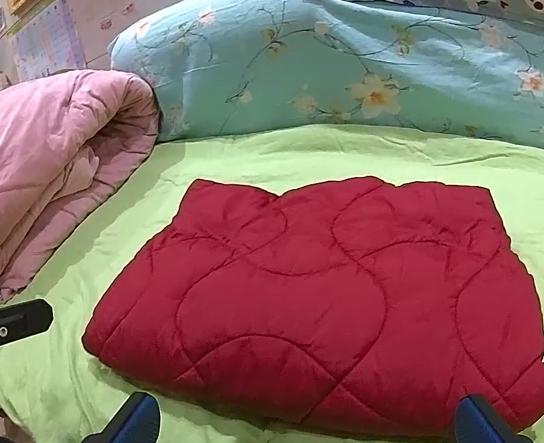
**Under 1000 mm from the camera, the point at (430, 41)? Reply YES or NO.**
YES

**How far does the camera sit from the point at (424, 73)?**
~630 mm

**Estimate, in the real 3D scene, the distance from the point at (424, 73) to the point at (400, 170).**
~205 mm

